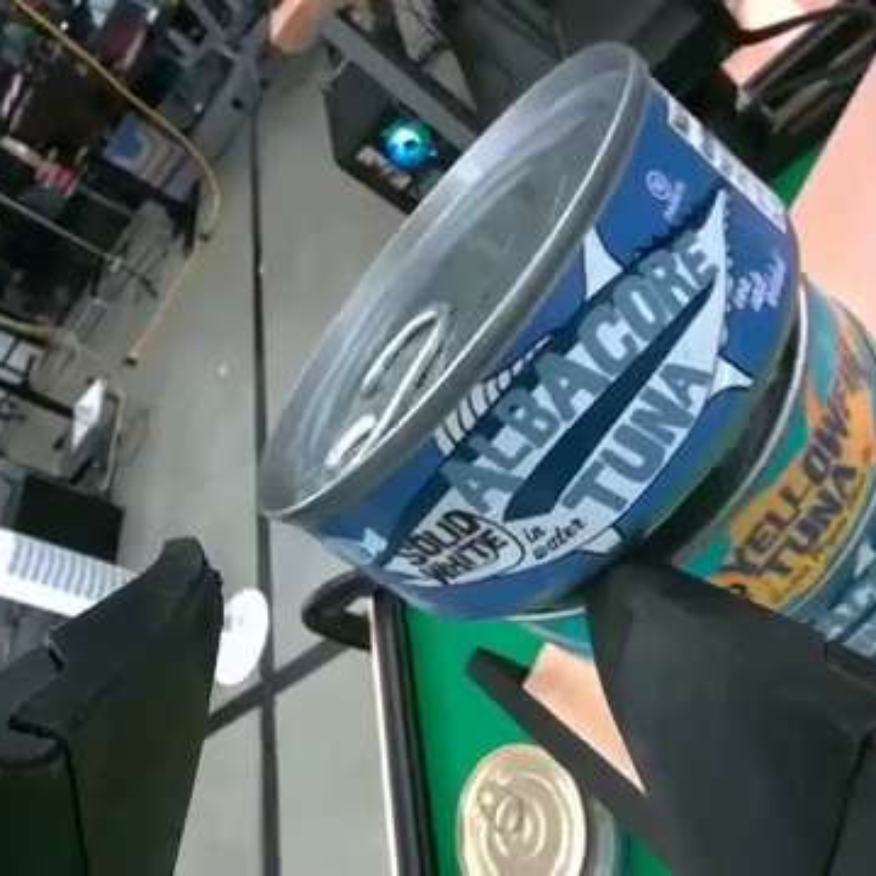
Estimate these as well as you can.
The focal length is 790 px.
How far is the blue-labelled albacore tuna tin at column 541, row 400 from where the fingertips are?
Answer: Approximately 0.032 m.
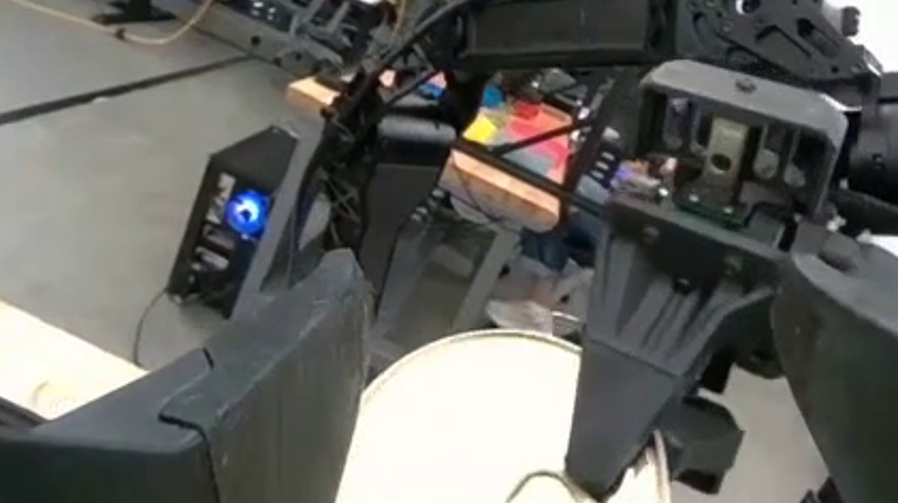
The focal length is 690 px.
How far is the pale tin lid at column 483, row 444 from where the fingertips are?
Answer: Approximately 0.102 m.
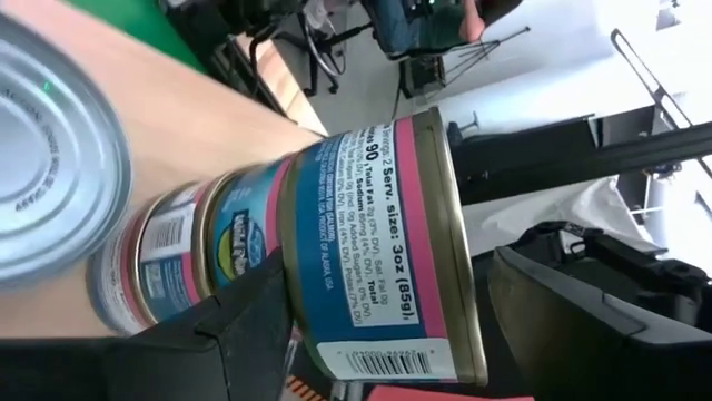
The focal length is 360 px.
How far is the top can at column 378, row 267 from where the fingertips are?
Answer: Approximately 0.017 m.
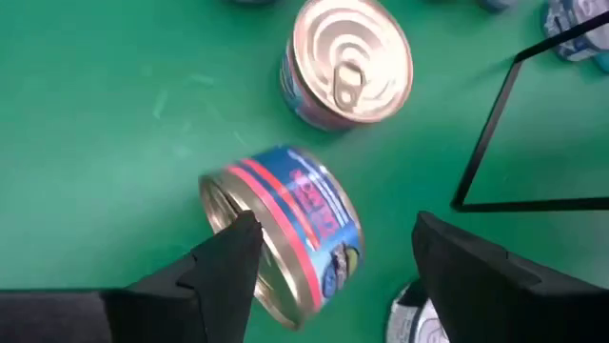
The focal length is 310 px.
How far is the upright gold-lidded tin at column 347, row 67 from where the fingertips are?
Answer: Approximately 0.116 m.
